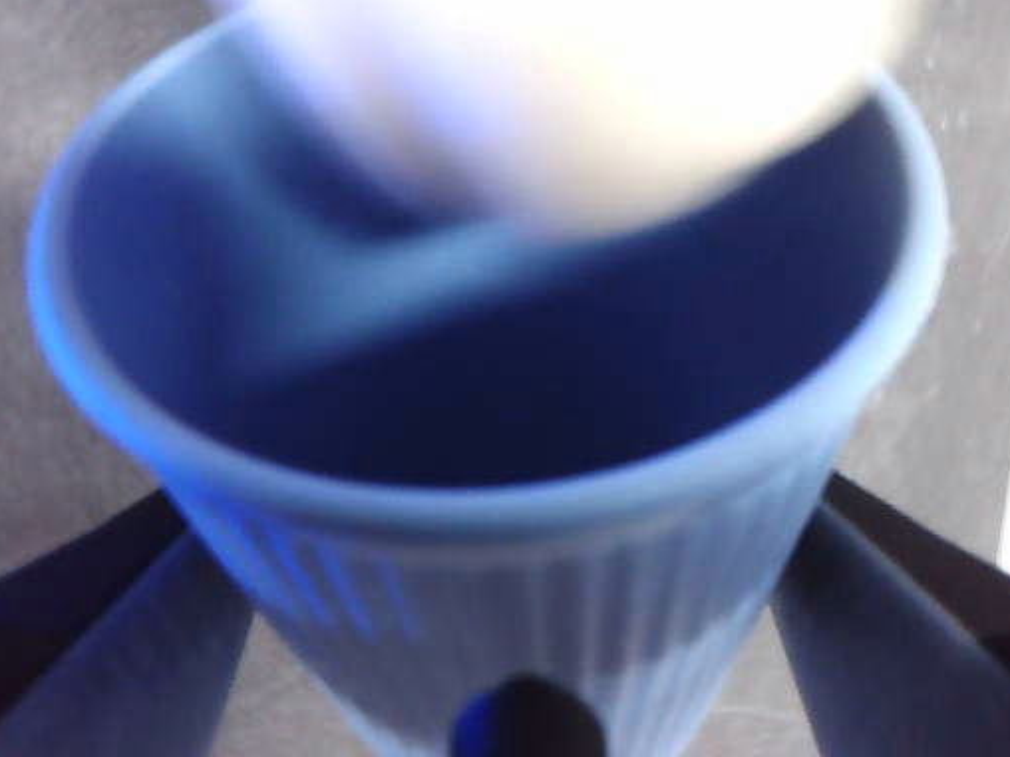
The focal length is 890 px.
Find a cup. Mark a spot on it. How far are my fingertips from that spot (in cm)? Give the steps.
Where the fingertips would meet: at (514, 450), depth ≈ 13.4 cm
Cup: at (480, 454), depth ≈ 14.2 cm
Ahead = object depth - fingertip depth = 14.2 - 13.4 = 0.8 cm
Right of the fingertips ≈ -0.5 cm
Down from the fingertips ≈ 0.2 cm
Distance = √(ahead² + right² + down²) = √(0.8² + (-0.5)² + 0.2²) = 1.0 cm
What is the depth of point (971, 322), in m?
0.597
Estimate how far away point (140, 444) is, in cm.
6.1
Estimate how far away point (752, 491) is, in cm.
6.1
